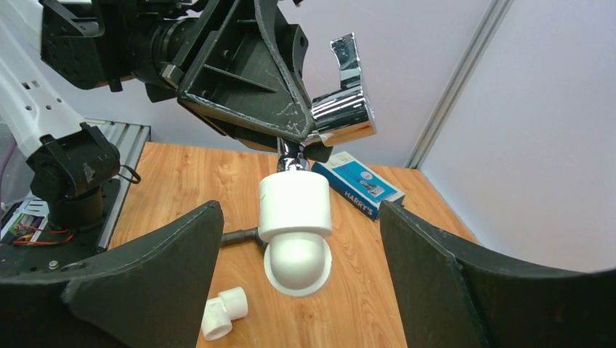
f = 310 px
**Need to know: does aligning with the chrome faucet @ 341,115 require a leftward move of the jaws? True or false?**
false

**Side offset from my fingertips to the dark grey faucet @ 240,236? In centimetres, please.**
Around 9.9 cm to the left.

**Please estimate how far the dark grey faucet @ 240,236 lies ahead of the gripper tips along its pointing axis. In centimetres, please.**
The dark grey faucet @ 240,236: 15.8 cm.

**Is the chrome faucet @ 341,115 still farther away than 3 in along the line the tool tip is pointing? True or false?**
false

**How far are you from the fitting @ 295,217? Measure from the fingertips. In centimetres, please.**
0.7 cm away.

